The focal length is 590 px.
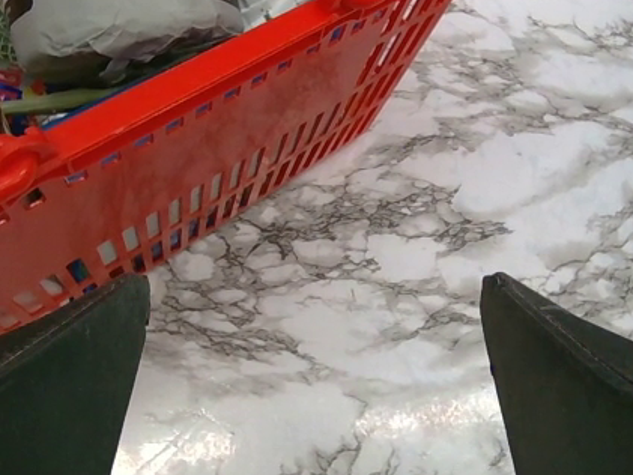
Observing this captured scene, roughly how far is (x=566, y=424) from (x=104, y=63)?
24.5 centimetres

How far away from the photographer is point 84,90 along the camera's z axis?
0.994 ft

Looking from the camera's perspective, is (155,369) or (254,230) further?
(254,230)

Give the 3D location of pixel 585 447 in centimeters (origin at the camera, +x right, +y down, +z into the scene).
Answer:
(4.0, 3.1, 8.8)

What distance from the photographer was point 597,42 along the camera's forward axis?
607mm

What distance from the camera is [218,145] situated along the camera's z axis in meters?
0.31

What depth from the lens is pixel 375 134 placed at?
1.676 ft

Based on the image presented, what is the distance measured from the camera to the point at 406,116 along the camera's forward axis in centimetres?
52.5

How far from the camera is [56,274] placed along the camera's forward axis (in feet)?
1.03

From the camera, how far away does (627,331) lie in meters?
0.47

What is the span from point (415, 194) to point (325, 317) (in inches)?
5.29

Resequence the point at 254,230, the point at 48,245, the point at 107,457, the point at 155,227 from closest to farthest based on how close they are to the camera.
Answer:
1. the point at 107,457
2. the point at 48,245
3. the point at 155,227
4. the point at 254,230

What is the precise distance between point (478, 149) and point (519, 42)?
0.15 meters

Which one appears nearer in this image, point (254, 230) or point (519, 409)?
point (519, 409)

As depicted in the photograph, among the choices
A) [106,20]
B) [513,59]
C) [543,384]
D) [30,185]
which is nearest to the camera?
[543,384]

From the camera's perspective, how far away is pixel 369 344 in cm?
43.1

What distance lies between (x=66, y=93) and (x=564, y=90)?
465 mm

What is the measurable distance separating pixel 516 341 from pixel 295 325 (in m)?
0.32

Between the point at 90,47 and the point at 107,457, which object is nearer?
the point at 107,457

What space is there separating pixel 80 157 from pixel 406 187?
331 mm

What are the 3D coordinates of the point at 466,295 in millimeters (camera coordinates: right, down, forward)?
(118, 45, 460)

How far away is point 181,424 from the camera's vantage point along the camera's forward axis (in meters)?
0.39

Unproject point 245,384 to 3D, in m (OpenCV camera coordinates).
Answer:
(-0.048, 0.099, 0.407)
